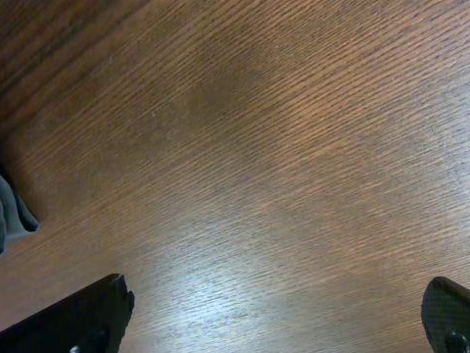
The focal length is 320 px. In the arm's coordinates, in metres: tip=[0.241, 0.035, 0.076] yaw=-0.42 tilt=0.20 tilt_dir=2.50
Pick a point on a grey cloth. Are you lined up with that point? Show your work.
Grey cloth: at (1, 221)
Where the gripper would land: (308, 178)
Error right in the image ≈ -0.218 m
Error up in the image ≈ -0.047 m
Image right, in the arm's axes = (cos(yaw), sin(yaw)) = (cos(-0.42), sin(-0.42)) = (0.913, -0.408)
Image up, in the arm's axes = (-sin(yaw), cos(yaw)) = (0.408, 0.913)
Move = error right · image right + error up · image up = -0.218 · (0.913, -0.408) + (-0.047) · (0.408, 0.913) = (-0.218, 0.046) m
New position = tip + move = (0.241, 0.035) + (-0.218, 0.046) = (0.023, 0.081) m
Distance to move = √((-0.218)² + 0.046²) = 0.223 m
Lined up (within 0.02 m)? 0.223 ≥ 0.02, so no
